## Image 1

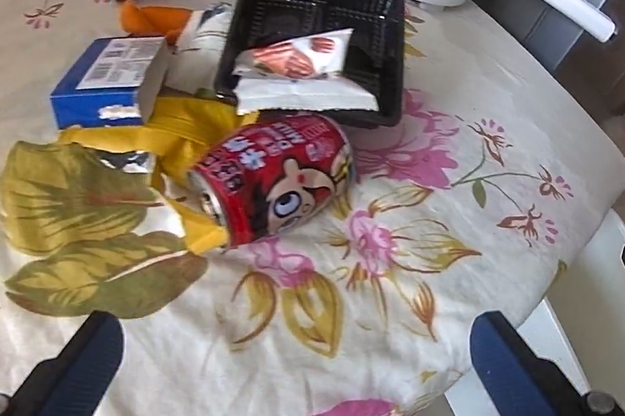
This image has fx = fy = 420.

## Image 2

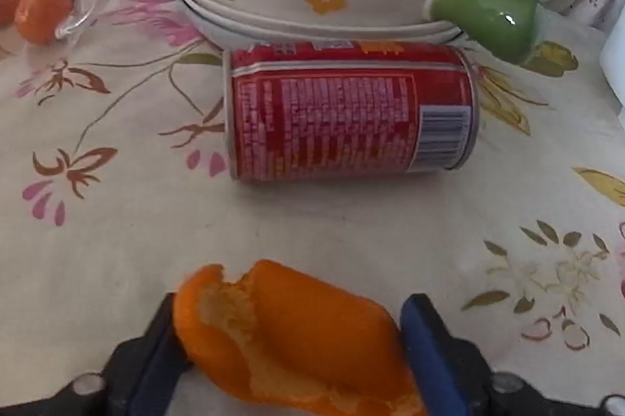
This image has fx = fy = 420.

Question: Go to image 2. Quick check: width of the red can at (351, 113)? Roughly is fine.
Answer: That'd be about 5 cm.

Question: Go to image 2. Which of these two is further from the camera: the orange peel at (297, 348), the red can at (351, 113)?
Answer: Looks like the red can.

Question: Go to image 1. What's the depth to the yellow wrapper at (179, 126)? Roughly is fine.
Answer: Around 24 cm.

